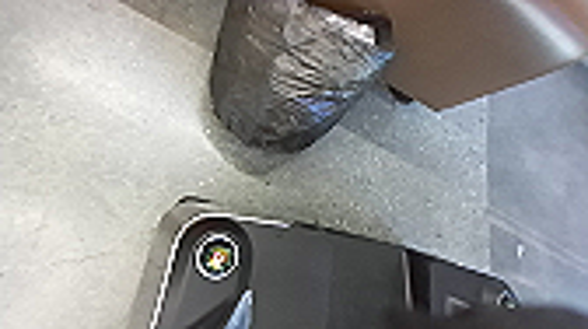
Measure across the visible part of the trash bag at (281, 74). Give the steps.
True span ≈ 27.5 cm
Endpoints: (214, 57), (360, 94)
Span in the image = √((360 - 214)² + (94 - 57)²) = 151 px
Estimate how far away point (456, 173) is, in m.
1.035
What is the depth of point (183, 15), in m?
0.745
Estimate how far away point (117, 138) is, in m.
0.658
